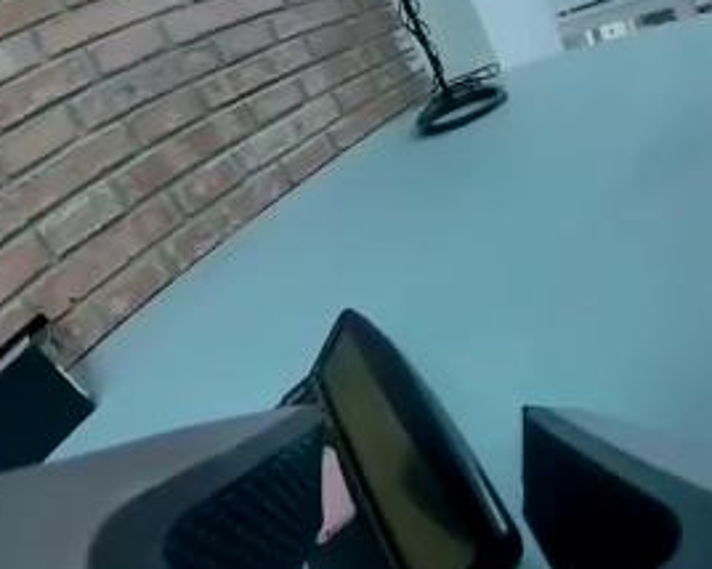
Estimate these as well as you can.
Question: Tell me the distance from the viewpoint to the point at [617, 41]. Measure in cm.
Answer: 48.6cm

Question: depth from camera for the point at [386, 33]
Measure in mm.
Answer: 771mm

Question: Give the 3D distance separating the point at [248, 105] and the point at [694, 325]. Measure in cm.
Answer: 65.4cm

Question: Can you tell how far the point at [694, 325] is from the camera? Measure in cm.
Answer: 11.9cm

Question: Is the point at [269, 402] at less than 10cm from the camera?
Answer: No

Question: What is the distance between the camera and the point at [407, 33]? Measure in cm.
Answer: 81.0cm

